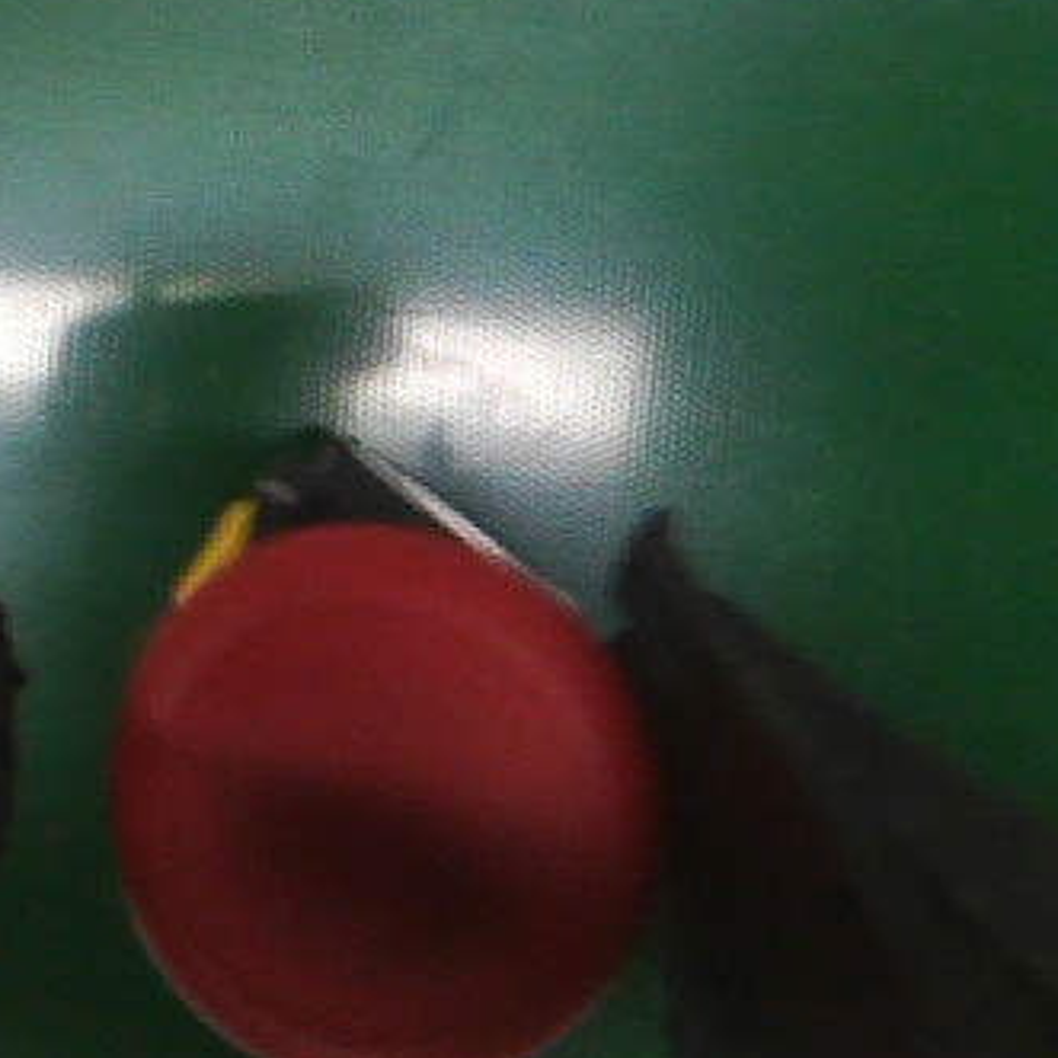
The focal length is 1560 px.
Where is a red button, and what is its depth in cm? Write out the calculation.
Position in the image: (388, 842)
Edges: (116, 808), (656, 808)
Size in pixels = 656 - 116 = 540 px
Real size ≈ 3.8 cm
Distance = focal length * real size / size in pixels = 1560 * 3.8 / 540 = 11.0 cm
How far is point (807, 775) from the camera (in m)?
0.094
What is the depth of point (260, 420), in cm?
18.4
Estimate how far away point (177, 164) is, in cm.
18.4
